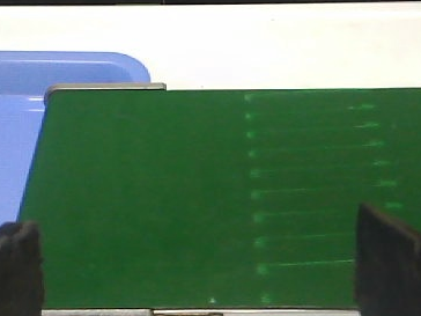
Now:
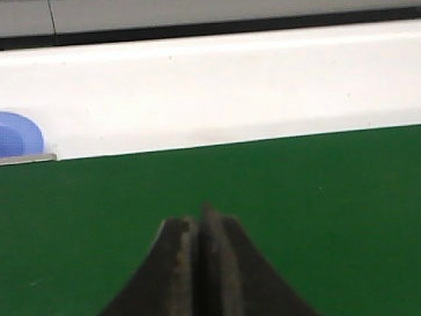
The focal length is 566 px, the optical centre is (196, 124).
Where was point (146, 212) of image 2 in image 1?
[250, 141]
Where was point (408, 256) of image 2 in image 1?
out of view
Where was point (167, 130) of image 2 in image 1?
[267, 85]
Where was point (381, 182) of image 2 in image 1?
out of view
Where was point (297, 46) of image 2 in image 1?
[405, 17]
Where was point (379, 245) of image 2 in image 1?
out of view
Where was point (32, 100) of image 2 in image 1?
[140, 49]
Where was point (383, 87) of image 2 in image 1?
out of view
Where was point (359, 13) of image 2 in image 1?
out of view
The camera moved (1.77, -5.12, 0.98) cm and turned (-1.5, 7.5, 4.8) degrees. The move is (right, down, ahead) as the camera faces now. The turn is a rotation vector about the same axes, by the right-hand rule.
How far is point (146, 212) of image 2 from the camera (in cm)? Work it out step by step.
Same point in image 1: (250, 141)
Lens distortion: small
Without the rotation = (250, 141) rotated by (1.5, -7.5, -4.8) degrees = (176, 125)
Parallax in y = 125 − 212 = -87 px
Pixels from centre = 125 − 124 = 1 px
Depth = (focal length × move down − pixels from centre × move ahead) ÷ parallax = (566 × (-5.12) − 1 × 0.98) ÷ (-87) = (-2897.92 − 0.98) ÷ (-87) = -2898.9 ÷ (-87) = 33.3 cm
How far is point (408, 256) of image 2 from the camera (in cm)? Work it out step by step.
Same point in image 1: out of view, so can't triangulate
Depth ≈ 31.6 cm
